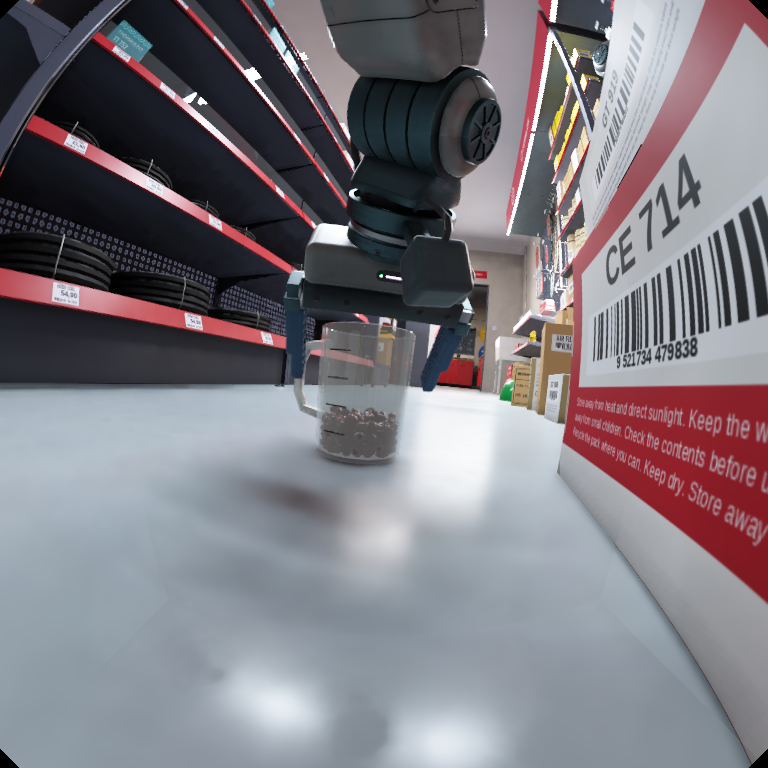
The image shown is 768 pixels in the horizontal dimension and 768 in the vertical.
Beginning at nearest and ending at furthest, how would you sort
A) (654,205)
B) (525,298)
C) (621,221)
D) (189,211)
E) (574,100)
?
(654,205) < (621,221) < (189,211) < (574,100) < (525,298)

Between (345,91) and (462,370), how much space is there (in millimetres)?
8175

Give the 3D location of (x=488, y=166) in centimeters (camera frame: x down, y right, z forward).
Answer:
(-272.3, 130.8, 320.7)

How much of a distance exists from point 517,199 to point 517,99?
112.0 cm

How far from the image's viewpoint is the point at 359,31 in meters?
0.08

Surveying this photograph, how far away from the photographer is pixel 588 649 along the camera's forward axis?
55mm

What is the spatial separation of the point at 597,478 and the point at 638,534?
0.220 feet

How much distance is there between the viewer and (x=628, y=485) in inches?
4.61

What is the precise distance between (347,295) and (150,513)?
17.0cm

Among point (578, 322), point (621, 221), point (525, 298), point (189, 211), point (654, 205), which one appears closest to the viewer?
point (654, 205)

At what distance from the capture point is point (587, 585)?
0.09m

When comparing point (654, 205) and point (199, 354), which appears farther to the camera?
point (199, 354)

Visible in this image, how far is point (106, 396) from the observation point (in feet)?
1.18

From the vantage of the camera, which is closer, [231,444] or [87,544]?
[87,544]

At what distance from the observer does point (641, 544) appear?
91 mm

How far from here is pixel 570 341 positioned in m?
0.96

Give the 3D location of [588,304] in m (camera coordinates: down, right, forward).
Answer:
(-0.062, 0.159, 0.208)

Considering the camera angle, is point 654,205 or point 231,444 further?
point 231,444

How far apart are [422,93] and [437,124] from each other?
0.058 feet

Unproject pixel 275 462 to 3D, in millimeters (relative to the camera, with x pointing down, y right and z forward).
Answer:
(58, -80, 222)

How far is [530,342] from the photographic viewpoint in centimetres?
275.4

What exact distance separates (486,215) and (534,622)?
5448 millimetres

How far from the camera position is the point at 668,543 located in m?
0.07
